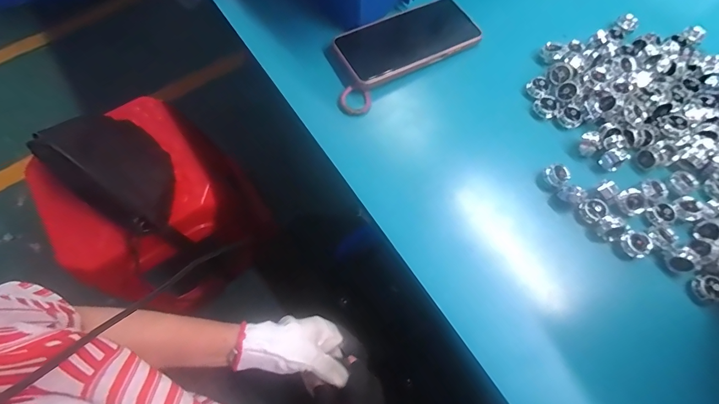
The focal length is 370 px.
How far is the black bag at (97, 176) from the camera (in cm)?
60.2
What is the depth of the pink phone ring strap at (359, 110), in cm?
40.4
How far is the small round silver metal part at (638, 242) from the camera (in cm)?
34.0
